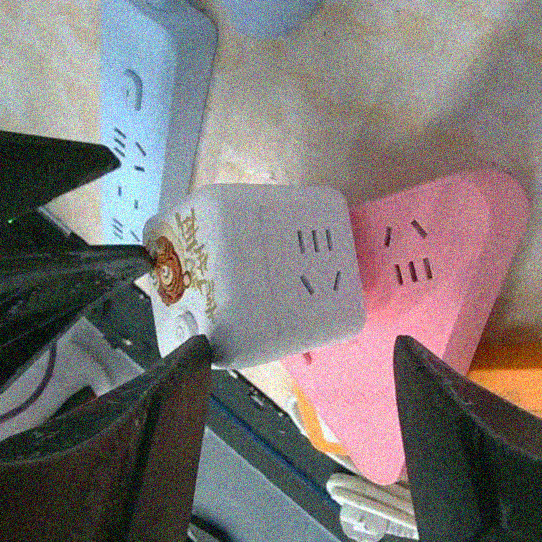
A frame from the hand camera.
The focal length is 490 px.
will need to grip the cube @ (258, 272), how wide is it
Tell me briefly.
Around 2.8 inches across.
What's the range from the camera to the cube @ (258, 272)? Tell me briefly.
Roughly 5.7 inches.
